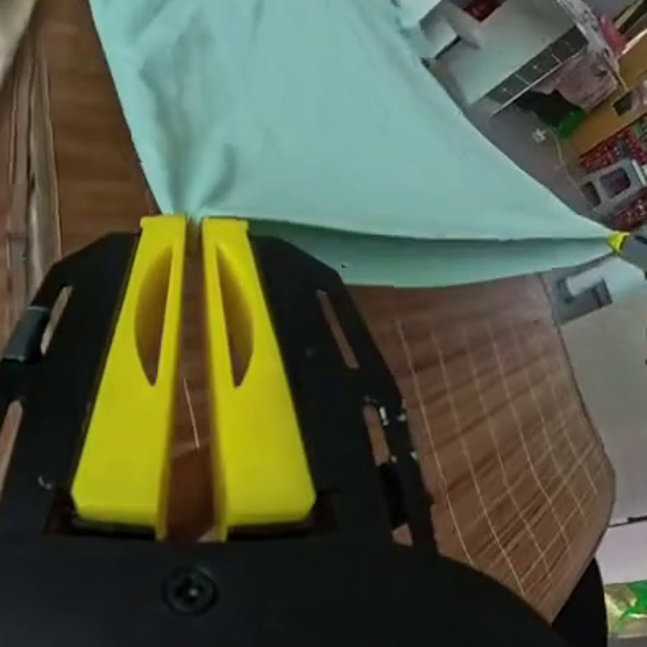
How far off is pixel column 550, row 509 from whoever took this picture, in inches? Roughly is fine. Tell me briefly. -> Looking through the camera, pixel column 550, row 509 is about 22 inches away.
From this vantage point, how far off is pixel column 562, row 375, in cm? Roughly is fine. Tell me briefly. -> Pixel column 562, row 375 appears at a camera distance of 69 centimeters.
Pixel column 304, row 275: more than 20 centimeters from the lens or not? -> no
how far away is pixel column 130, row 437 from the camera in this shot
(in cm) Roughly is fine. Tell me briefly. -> The camera sees pixel column 130, row 437 at a depth of 7 centimeters.
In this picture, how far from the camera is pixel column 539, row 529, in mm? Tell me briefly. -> From the viewpoint of this photo, pixel column 539, row 529 is 519 millimeters away.
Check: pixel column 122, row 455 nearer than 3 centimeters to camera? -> no
